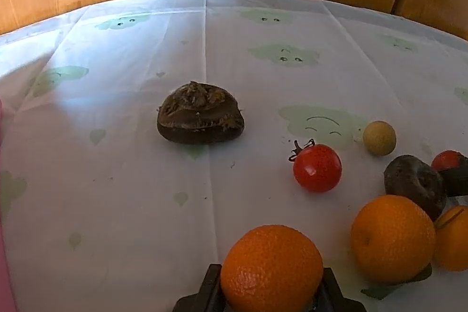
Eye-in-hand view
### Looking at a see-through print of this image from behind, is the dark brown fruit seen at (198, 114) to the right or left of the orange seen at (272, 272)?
right

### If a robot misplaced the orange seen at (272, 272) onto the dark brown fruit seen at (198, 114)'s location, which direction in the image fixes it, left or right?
right

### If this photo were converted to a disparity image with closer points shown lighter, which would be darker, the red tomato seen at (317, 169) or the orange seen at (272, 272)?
the red tomato

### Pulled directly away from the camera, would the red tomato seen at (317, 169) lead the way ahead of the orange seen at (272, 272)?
yes

